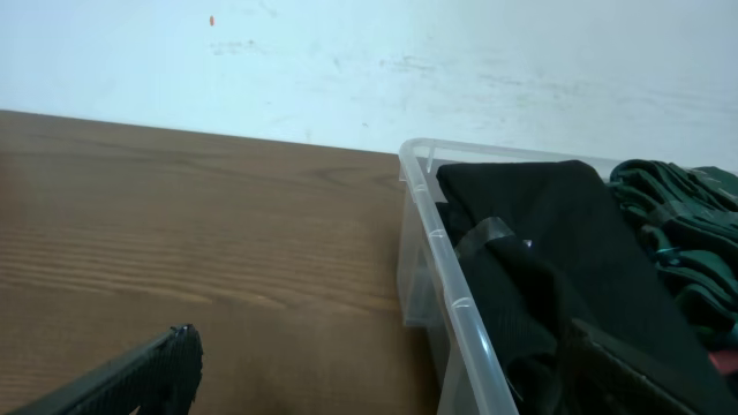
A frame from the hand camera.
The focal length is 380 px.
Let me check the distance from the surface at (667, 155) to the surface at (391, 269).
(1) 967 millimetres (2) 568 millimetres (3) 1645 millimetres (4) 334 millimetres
2
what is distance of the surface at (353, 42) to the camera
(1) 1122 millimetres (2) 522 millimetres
2
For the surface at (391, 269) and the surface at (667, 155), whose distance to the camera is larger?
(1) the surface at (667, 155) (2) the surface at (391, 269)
1
